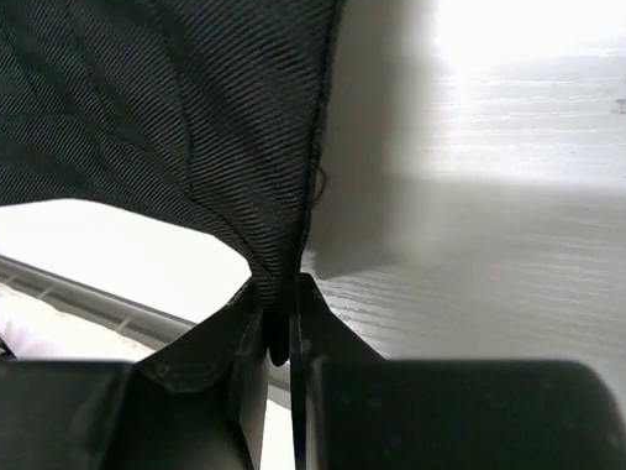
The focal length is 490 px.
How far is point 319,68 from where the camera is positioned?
104mm

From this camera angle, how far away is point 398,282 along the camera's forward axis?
133 millimetres

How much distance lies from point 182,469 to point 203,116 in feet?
0.30

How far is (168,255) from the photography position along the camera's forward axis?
19.8cm

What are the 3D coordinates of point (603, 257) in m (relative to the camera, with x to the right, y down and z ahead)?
(0.058, 0.005, 0.097)

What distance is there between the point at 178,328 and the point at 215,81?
152mm

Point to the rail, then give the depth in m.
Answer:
(56, 291), 0.313 m

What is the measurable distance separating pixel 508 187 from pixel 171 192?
0.11 meters

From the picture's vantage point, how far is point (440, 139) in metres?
0.10

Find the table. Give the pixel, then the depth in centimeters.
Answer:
(525,173), 9.6 centimeters

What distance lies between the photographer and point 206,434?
71mm

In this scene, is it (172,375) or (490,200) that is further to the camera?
(490,200)

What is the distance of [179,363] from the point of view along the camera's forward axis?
3.06 inches

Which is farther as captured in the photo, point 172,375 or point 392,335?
point 392,335

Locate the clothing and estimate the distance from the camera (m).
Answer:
(130, 74), 0.136 m

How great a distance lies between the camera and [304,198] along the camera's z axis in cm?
12.4

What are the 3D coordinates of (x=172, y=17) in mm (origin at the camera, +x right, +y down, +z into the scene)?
(-34, -52, 115)

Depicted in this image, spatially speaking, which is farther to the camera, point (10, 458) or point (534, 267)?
point (534, 267)

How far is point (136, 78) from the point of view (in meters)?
0.14

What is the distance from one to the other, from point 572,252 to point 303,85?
67mm
